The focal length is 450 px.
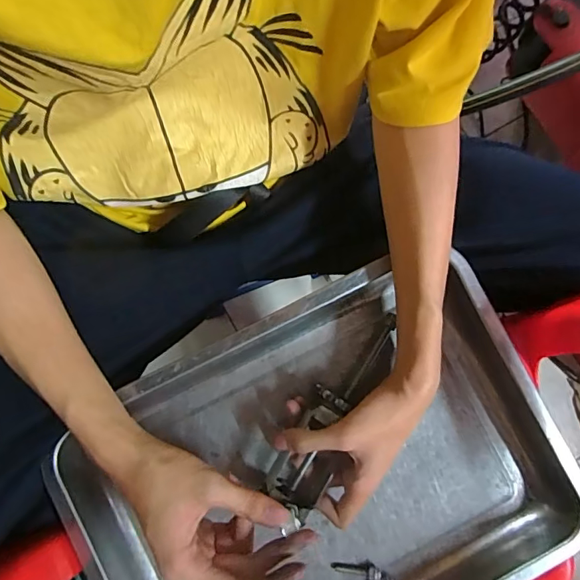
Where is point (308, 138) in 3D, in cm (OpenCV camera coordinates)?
(1.9, -13.9, 42.3)

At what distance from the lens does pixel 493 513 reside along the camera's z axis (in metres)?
0.40

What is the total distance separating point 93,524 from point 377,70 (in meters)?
0.41

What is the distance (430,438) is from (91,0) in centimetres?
40.3

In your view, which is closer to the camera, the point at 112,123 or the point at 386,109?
the point at 386,109

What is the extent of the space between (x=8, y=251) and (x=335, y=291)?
10.00 inches

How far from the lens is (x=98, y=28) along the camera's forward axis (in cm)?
25.4

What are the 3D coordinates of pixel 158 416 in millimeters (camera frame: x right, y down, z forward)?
(-116, 114, 409)

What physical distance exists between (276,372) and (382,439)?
12.4 cm

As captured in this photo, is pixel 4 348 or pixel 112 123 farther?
pixel 112 123

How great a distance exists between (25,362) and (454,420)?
356mm

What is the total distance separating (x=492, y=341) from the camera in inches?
15.05

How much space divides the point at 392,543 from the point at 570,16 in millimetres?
652

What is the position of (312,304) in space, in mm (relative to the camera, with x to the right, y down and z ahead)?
(20, 13, 381)

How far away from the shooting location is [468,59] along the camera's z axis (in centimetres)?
30.3

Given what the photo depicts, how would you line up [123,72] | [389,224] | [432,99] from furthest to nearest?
[389,224] → [432,99] → [123,72]

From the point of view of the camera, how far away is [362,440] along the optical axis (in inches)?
13.18

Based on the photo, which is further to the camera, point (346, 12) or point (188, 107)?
point (188, 107)

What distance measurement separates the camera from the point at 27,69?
27.9 cm

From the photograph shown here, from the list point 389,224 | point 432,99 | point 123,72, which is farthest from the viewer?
point 389,224

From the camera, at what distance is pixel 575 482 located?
1.180 feet

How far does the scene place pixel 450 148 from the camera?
1.093 feet

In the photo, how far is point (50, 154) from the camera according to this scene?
0.39 m
